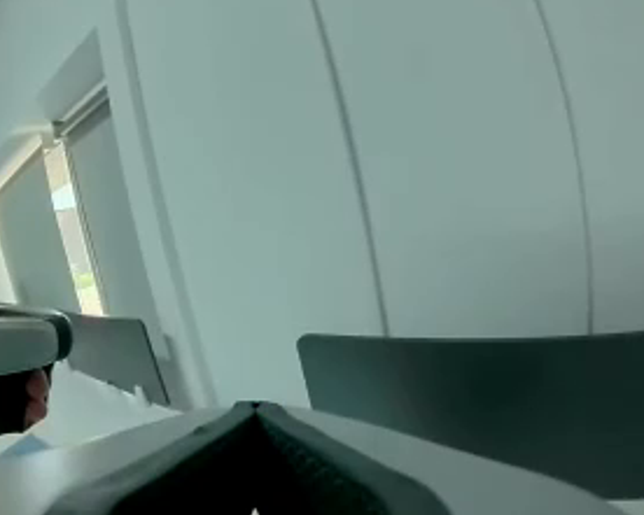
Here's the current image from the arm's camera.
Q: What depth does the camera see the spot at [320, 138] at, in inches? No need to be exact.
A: 21
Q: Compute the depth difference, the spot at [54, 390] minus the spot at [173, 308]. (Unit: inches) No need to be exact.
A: 7
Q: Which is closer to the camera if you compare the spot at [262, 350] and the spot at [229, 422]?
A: spot at [229, 422]
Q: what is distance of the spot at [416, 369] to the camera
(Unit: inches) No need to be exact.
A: 17
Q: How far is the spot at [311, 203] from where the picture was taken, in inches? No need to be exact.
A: 23
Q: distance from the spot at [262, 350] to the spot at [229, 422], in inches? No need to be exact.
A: 25
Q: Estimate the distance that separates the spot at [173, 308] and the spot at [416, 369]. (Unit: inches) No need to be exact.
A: 23
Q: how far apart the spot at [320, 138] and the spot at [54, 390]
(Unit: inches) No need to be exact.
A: 46
